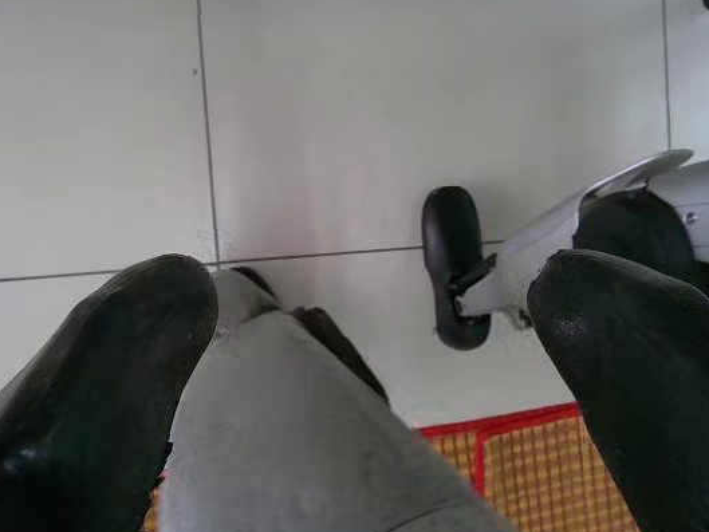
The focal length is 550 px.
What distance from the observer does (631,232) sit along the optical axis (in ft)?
1.017

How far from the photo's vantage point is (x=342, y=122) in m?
0.623

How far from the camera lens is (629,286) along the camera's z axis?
82 mm

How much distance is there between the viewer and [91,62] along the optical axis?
1.860 ft

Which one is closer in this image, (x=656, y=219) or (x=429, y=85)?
(x=656, y=219)

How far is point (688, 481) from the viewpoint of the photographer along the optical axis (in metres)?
0.069

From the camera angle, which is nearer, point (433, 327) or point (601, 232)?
point (601, 232)

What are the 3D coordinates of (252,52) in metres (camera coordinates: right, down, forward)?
(-0.115, -0.239, 0.598)

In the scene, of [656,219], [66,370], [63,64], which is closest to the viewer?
[66,370]

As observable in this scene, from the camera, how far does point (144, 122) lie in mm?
580

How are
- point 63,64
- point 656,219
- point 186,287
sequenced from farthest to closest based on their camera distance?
point 63,64, point 656,219, point 186,287

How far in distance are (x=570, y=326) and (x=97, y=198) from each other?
58.3 cm

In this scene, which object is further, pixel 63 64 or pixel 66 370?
pixel 63 64

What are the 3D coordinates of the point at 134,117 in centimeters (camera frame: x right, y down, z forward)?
(-24.0, -16.3, 57.8)

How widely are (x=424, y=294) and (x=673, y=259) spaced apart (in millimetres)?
359

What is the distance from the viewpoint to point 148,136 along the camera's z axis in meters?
0.582

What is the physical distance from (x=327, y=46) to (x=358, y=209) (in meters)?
0.190

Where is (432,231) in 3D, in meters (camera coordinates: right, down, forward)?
(0.090, -0.041, 0.642)

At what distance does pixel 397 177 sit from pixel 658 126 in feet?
1.121

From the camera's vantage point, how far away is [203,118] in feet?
1.942

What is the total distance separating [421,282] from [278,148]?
22.7 cm

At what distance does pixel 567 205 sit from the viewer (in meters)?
0.390
